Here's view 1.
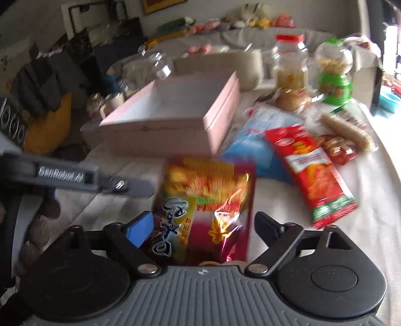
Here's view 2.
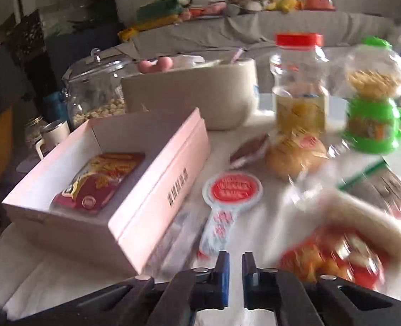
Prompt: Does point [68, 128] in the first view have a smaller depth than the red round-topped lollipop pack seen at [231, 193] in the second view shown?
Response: no

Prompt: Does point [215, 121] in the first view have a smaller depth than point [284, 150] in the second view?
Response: yes

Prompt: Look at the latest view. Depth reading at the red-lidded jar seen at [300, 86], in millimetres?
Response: 328

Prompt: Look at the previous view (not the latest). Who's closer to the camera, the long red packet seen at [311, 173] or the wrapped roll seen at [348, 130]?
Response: long red packet

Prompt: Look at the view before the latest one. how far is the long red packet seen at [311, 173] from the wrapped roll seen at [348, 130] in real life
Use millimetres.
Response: 123

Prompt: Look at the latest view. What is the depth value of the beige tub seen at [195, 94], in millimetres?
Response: 387

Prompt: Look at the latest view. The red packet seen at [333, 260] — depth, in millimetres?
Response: 168

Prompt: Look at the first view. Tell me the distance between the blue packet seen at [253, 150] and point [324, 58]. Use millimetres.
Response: 308

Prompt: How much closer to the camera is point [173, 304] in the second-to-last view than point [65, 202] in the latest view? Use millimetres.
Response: 277

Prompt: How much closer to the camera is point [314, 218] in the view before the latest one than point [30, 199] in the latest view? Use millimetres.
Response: 146

